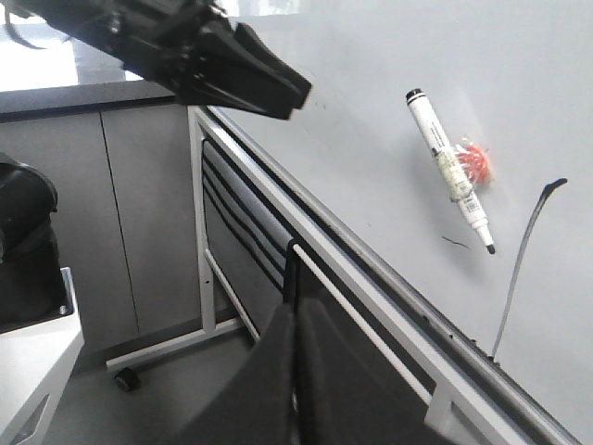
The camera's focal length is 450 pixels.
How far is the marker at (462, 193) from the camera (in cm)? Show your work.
Actual size ≈ 13.7 cm
Edge pixels: (414, 90), (490, 253)
Size in the image = sqrt((490 - 414)^2 + (253 - 90)^2) = 180 px
Distance from the camera = focal length * actual size / size in the image = 450 * 13.7 / 180 = 34.2 cm
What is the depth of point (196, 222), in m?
1.106
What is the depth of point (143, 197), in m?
1.033
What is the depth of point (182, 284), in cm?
121.8
